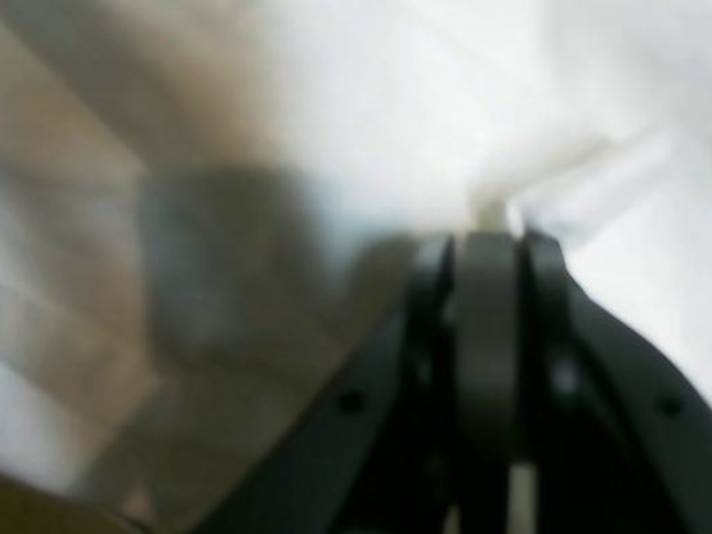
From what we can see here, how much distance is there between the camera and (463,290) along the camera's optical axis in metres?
0.10

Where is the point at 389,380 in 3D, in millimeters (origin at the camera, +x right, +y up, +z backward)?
(4, -13, -87)

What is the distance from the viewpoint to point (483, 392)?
0.09 m

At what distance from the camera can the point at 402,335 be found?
94 mm

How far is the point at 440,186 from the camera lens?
0.398ft

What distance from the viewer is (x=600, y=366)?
0.281 ft

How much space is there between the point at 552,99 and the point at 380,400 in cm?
6.1

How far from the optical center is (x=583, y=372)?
8.8 centimetres

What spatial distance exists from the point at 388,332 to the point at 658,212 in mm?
51

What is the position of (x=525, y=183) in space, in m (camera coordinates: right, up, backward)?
(0.028, 0.013, -0.119)

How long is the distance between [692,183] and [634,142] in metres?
0.01

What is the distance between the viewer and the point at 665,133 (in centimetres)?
11.2

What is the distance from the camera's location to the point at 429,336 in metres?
0.10

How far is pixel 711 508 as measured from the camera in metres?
0.06

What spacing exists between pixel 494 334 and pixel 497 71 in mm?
49

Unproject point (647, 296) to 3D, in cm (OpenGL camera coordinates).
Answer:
(4.8, -0.5, -11.7)
